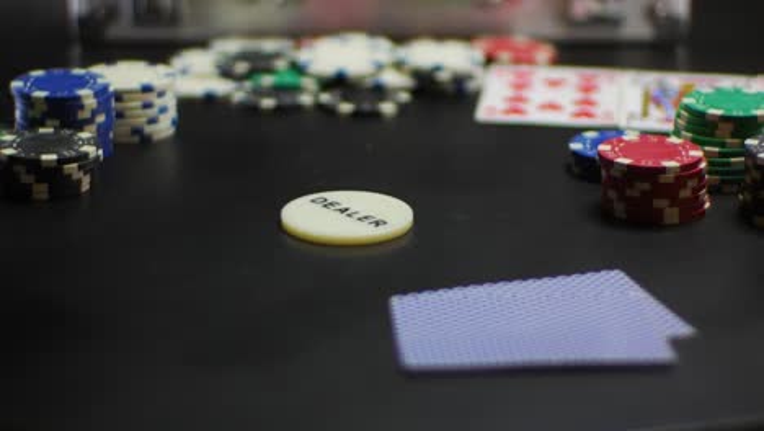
How far back from the lens is the green poker chip at pixel 714,131? 72.2 cm
Can you estimate how far the blue poker chip at pixel 59,85 is from the green poker chip at pixel 714,131? 26.2 cm
what's the real distance the black poker chip at pixel 363,102 to the red poker chip at pixel 650,154 18.5 cm
How far back from the lens is the red poker chip at pixel 650,154? 69.0 cm
Estimate depth: the black poker chip at pixel 363,102. 83.8 cm
The spot at pixel 436,258 closer than the spot at pixel 309,93? Answer yes or no. Yes
